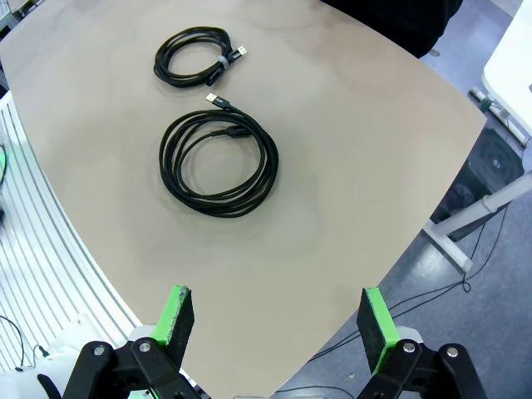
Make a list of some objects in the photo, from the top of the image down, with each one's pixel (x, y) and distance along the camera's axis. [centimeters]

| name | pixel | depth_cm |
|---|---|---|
| coiled black cable | [218, 36] | 45.9 |
| white table | [370, 140] | 39.8 |
| coiled black cable | [243, 199] | 36.6 |

